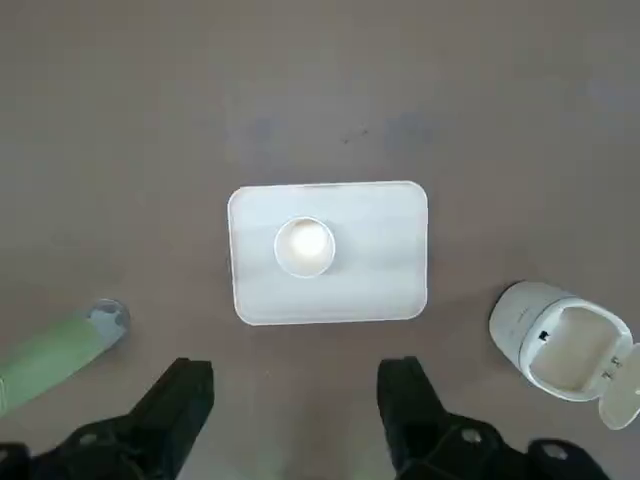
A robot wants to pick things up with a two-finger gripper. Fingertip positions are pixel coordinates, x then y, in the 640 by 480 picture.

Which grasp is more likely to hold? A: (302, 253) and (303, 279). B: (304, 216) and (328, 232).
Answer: A

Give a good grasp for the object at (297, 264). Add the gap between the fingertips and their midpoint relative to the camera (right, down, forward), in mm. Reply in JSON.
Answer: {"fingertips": [[269, 234], [297, 243]], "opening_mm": 46, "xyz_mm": [-62, -8, 601]}

